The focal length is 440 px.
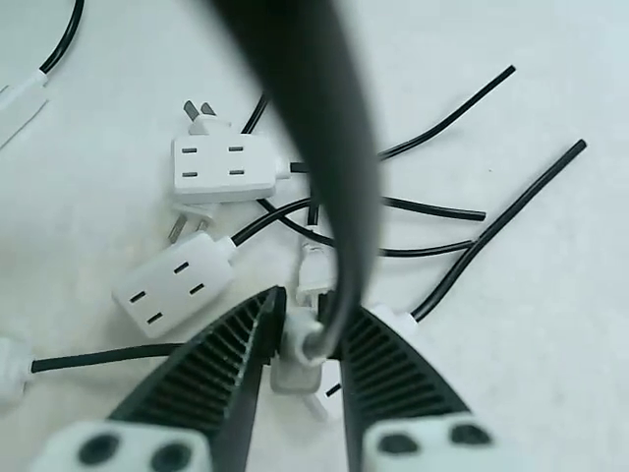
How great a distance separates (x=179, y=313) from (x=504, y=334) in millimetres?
146

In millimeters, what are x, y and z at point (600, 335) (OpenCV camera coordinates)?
(123, 44, 197)

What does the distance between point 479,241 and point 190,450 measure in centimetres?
17.4

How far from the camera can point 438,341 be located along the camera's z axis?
0.662 feet

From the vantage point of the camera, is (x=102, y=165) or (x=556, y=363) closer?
(x=556, y=363)

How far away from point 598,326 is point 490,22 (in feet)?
0.622

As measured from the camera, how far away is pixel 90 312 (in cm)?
22.1

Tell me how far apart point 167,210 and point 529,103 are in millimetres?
208

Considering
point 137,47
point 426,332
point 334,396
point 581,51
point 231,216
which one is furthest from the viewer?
point 137,47

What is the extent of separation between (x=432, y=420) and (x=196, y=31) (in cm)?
29.0

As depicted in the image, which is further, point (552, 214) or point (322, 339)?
point (552, 214)

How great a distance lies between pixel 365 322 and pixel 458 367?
0.101 m

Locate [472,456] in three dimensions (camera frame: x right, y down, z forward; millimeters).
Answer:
(23, 34, 70)

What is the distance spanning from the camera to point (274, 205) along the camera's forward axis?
0.770ft

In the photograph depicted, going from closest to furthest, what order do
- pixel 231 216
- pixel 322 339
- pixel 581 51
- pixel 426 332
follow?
pixel 322 339
pixel 426 332
pixel 231 216
pixel 581 51

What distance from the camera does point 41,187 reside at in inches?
9.98

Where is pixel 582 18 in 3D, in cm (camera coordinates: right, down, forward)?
(15.8, -13.4, 27.1)

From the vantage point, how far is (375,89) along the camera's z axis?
0.261 m

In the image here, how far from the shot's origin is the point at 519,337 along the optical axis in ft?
0.655

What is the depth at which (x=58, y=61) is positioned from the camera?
0.959ft

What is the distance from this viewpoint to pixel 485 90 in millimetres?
238

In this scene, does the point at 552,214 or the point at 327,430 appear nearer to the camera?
the point at 327,430

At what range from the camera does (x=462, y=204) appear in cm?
22.8
